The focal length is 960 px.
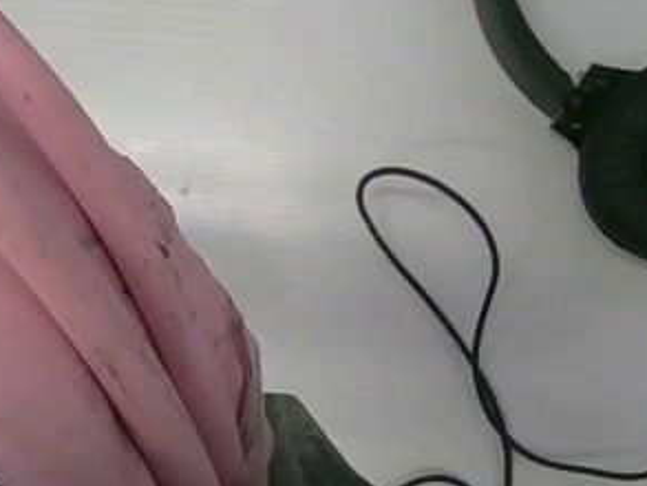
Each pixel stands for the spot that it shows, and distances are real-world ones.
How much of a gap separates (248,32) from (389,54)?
0.051m

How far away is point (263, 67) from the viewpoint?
34.6 centimetres

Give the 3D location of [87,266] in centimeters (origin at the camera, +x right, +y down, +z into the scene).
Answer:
(-2.3, 0.2, 9.0)

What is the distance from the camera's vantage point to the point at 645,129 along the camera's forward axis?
0.315m

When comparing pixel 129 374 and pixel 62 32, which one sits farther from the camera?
pixel 62 32

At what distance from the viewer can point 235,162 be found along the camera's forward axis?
0.344m

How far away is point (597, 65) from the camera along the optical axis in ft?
1.093

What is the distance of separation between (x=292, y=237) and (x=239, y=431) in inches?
9.41

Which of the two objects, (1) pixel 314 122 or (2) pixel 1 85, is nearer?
(2) pixel 1 85

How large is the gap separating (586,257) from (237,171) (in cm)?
12.6

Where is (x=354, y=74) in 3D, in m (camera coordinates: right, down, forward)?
(0.010, -0.060, 0.346)

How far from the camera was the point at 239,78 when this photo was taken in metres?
0.345

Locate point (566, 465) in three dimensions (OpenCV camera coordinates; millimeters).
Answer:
(84, 78, 342)

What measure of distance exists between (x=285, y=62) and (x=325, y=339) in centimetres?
10.0

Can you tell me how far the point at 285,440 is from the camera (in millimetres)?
115

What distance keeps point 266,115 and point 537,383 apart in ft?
0.443

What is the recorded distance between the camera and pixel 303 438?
4.63 inches

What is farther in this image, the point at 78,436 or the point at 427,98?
the point at 427,98

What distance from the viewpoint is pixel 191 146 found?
34.4cm

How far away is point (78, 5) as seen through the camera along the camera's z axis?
34.5cm

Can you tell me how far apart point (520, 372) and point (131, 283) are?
264 millimetres
